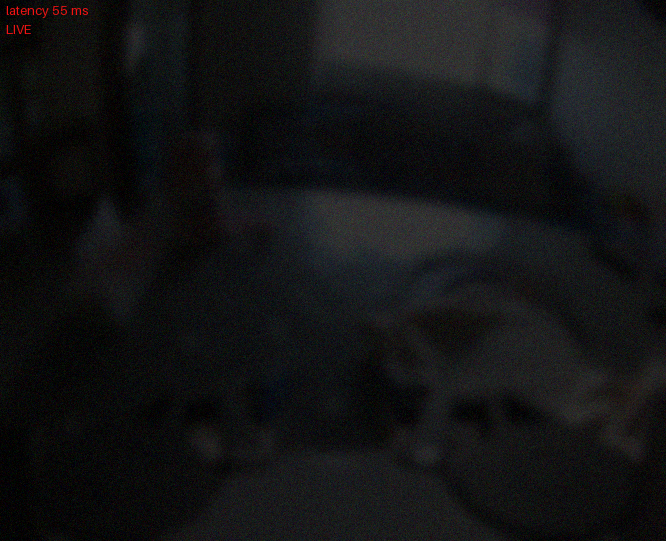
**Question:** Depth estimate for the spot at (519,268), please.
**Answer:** about 16.8 inches

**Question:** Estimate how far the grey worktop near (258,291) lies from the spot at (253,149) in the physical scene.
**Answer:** about 59.4 inches

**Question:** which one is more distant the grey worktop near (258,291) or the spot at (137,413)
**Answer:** the grey worktop near (258,291)

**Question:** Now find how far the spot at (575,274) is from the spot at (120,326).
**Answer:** about 27.6 inches

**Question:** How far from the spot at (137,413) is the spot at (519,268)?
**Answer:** about 19.6 inches

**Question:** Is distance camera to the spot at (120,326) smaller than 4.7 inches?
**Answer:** nope

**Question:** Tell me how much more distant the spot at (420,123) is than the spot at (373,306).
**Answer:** about 46.7 inches

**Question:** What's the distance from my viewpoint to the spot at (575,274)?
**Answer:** about 17.8 inches

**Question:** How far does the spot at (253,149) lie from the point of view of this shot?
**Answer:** about 61.6 inches

